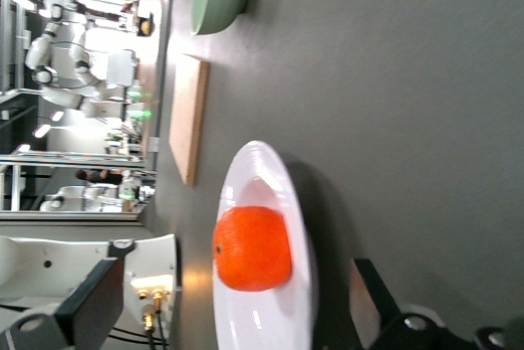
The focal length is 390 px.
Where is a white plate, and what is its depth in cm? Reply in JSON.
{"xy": [263, 328], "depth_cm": 32.2}
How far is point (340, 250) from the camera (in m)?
0.25
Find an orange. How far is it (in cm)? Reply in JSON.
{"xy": [252, 253], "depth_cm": 28.3}
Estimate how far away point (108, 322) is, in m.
0.14
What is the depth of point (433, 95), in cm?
18.8
